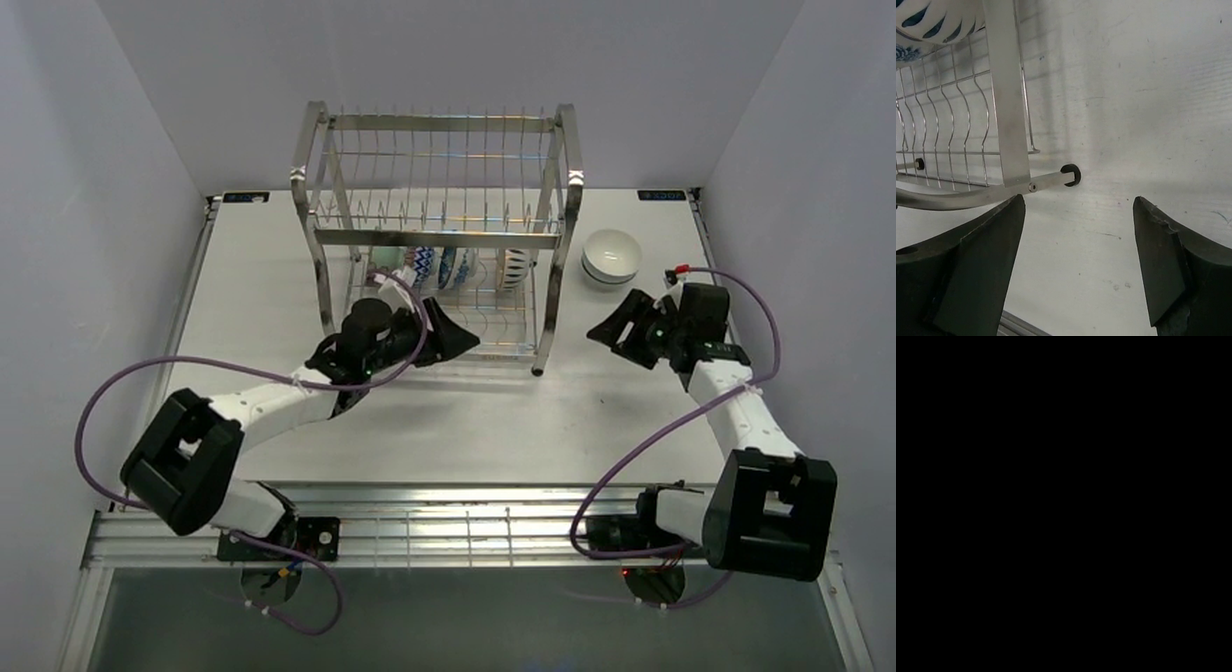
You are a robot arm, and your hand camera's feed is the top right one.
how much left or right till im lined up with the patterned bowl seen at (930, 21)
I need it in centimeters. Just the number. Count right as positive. -12.2
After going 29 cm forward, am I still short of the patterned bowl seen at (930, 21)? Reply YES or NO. NO
